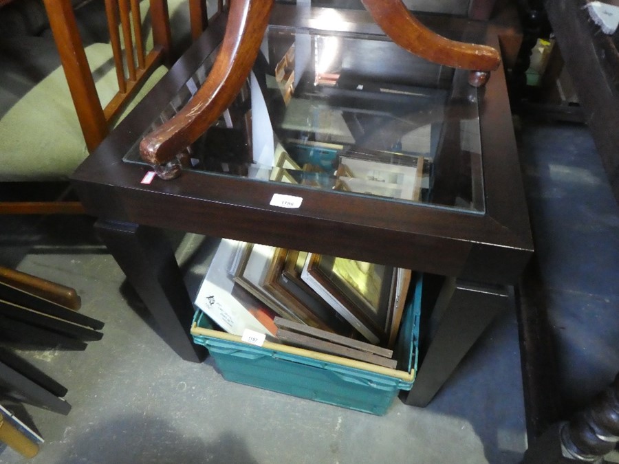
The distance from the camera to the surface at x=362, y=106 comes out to 103 cm.
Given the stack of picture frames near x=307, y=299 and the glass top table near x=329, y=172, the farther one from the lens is the stack of picture frames.
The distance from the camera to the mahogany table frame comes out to 78 cm.
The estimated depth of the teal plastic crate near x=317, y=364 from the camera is 99 cm.
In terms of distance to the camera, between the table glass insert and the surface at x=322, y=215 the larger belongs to the table glass insert.
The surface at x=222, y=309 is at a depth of 104 cm.
